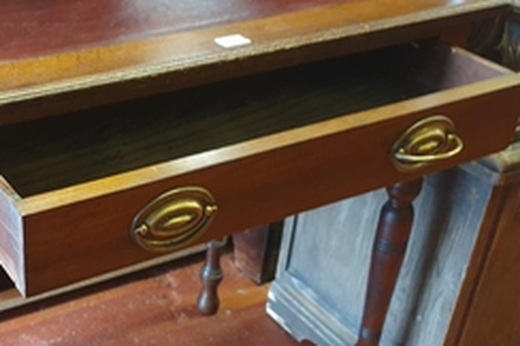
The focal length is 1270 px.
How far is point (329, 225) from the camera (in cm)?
203.0
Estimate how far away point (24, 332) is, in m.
2.175
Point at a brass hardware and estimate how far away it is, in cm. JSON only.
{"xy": [173, 218], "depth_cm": 136.4}
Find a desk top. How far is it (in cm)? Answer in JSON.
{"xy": [99, 20], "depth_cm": 151.0}
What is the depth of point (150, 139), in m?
1.585
